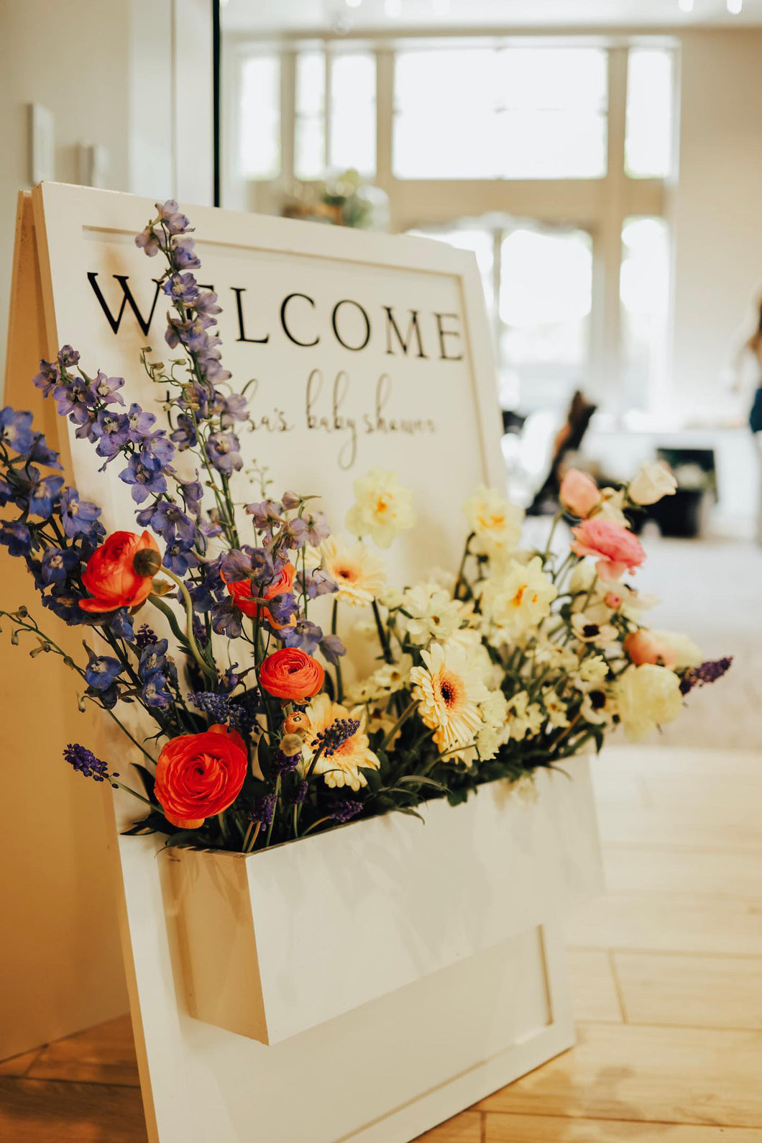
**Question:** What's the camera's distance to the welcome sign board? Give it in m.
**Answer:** 1.81 m

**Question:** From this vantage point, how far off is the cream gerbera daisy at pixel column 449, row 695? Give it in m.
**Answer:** 1.58 m

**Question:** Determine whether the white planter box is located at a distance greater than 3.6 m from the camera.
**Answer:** no

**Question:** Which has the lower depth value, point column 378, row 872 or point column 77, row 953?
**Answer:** point column 378, row 872

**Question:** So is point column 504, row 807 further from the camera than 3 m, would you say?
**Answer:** no

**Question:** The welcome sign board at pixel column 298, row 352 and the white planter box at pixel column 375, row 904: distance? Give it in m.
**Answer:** 0.65 m

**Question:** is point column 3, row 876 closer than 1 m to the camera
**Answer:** no

